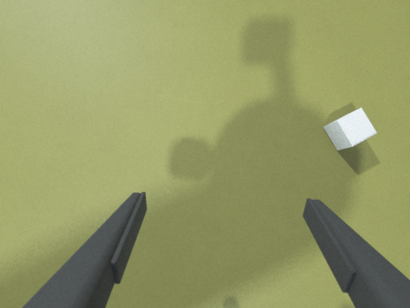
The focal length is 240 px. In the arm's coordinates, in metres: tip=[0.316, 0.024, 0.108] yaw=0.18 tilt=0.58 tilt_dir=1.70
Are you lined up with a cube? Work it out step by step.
Cube: at (350, 129)
Spot straight below the gripper: (214, 197)
Error right in the image ≈ 0.091 m
Error up in the image ≈ 0.049 m
Image right, in the arm's axes = (cos(yaw), sin(yaw)) = (cos(0.18), sin(0.18)) = (0.984, 0.179)
Image up, in the arm's axes = (-sin(yaw), cos(yaw)) = (-0.179, 0.984)
Move = error right × image right + error up × image up = 0.091 × (0.984, 0.179) + 0.049 × (-0.179, 0.984) = (0.081, 0.065) m
New position = tip + move = (0.316, 0.024) + (0.081, 0.065) = (0.397, 0.089) m
Length of the move = √(0.081² + 0.065²) = 0.104 m
Lined up (within 0.02 m)? 0.104 ≥ 0.02, so no
